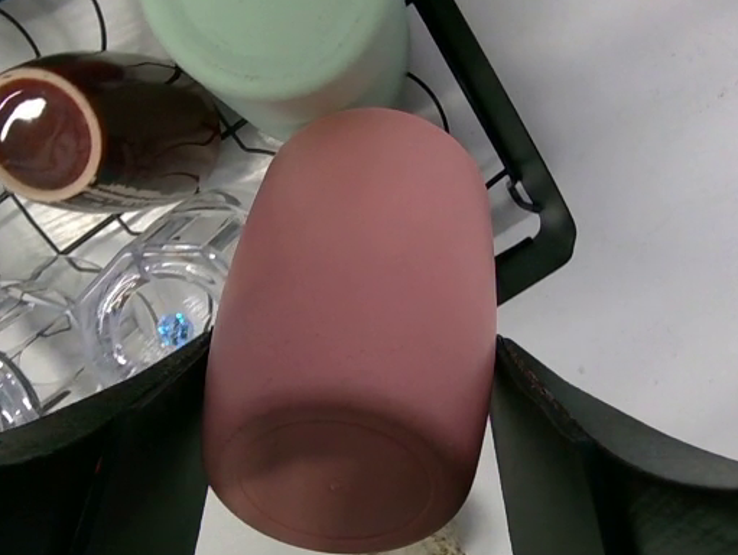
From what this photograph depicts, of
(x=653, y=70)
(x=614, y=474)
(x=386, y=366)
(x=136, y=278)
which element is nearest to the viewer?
(x=614, y=474)

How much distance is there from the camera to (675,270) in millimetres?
304

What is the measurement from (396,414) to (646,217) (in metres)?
0.252

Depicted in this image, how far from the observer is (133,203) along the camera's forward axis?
21.8cm

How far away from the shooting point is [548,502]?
0.095 m

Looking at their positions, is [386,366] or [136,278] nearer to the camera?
[386,366]

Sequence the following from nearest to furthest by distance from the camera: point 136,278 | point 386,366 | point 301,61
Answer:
point 386,366, point 301,61, point 136,278

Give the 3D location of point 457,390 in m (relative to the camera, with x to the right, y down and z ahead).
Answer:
(0.016, 0.021, 0.105)

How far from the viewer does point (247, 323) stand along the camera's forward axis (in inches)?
4.36

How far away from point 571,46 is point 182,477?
0.862ft

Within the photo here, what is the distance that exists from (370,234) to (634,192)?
227 mm

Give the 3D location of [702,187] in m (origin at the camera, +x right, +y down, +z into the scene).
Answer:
(0.176, -0.048, 0.293)

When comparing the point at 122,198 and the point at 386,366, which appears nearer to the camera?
the point at 386,366

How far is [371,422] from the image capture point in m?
0.098

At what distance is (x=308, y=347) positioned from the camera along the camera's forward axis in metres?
0.102

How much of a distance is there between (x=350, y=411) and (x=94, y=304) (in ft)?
0.429

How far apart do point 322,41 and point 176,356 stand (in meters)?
0.080

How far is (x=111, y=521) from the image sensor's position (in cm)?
8.5

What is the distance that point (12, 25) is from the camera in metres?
0.269

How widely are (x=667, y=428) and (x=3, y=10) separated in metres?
0.414

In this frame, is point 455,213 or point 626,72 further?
point 626,72

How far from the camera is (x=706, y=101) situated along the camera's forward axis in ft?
0.924

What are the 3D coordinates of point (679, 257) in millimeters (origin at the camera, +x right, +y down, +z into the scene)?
(169, -11, 302)
